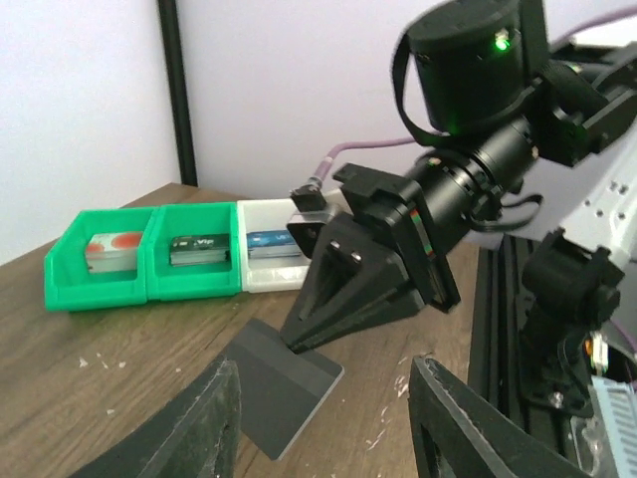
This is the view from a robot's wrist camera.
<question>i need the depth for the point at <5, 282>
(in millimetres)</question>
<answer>The depth is 568 millimetres.</answer>
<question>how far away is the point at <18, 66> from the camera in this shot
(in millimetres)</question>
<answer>570 millimetres.</answer>
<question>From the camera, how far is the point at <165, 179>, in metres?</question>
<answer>Maybe 0.915 metres.</answer>
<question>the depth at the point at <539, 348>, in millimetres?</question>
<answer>Its depth is about 456 millimetres.</answer>
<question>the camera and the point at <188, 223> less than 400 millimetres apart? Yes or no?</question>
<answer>No.</answer>
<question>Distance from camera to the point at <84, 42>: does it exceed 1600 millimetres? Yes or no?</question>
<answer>No.</answer>
